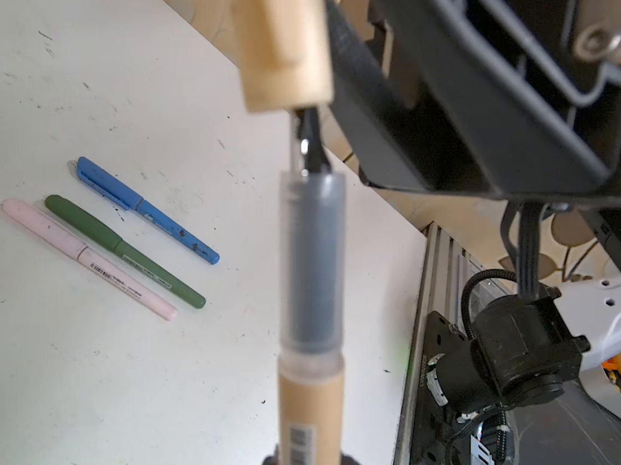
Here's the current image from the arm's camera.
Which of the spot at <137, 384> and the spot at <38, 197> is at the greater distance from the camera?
spot at <38, 197>
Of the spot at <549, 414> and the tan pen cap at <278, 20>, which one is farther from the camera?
spot at <549, 414>
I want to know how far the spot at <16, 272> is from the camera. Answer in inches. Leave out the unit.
9.8
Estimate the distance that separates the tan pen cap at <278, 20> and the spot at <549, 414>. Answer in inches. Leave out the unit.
25.0
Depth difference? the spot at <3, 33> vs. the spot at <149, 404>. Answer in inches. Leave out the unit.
4.8
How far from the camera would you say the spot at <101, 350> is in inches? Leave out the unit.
9.8
